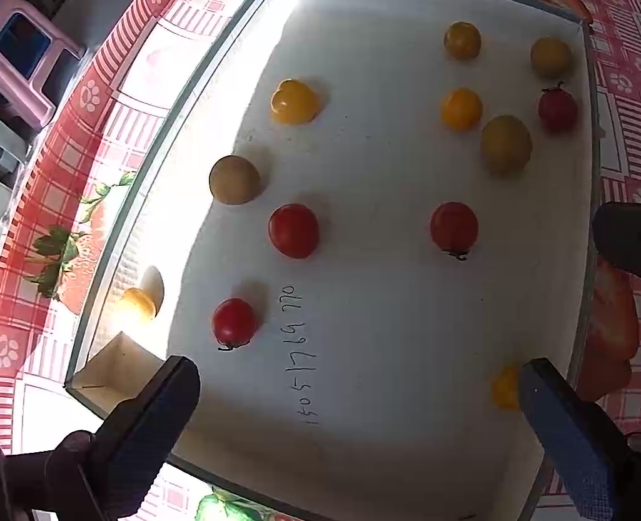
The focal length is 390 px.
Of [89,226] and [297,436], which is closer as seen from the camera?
[297,436]

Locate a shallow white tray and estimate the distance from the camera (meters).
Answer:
(390,358), 0.160 meters

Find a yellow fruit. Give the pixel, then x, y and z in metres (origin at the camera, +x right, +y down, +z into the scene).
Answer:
[505,387], at (0.077, 0.055, 0.144)

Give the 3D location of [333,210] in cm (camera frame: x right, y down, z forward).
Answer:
(0.6, -2.4, 18.2)

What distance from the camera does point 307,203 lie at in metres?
0.185

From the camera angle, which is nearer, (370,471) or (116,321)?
(370,471)

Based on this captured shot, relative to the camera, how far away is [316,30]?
8.65 inches

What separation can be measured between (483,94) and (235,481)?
226 millimetres

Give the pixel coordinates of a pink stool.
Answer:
(19, 52)

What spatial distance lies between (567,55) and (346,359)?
20.9cm

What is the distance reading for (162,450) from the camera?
3.26 inches

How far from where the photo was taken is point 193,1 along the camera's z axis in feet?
0.759

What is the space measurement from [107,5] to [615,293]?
1.861m

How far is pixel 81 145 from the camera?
18.7 centimetres

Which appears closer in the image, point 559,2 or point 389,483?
point 389,483

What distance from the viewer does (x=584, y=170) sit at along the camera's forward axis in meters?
0.147

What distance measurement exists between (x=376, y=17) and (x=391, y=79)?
60 millimetres

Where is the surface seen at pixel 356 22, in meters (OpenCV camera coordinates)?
(0.021, -0.155, 0.217)

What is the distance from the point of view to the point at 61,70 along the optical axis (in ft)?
3.475

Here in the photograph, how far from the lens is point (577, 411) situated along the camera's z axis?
0.229 ft
